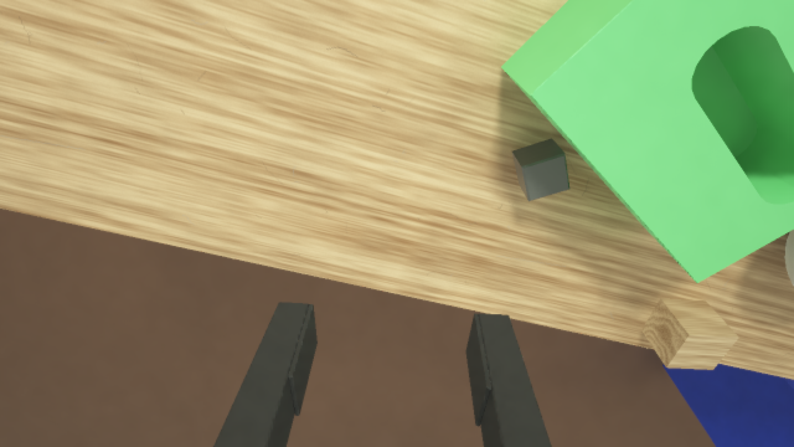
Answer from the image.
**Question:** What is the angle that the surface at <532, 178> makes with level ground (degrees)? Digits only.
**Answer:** 1

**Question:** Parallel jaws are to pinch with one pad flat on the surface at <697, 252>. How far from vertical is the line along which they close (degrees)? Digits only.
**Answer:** 0

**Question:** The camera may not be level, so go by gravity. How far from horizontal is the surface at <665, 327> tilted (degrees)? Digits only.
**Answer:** 90

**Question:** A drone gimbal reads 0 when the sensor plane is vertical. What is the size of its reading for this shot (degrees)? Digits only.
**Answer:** 57

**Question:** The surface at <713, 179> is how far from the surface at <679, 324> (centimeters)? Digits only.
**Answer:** 16.0

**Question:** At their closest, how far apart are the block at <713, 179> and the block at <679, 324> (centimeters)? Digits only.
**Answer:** 8.0

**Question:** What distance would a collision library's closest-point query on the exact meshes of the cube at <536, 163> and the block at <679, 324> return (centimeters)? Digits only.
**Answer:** 16.4

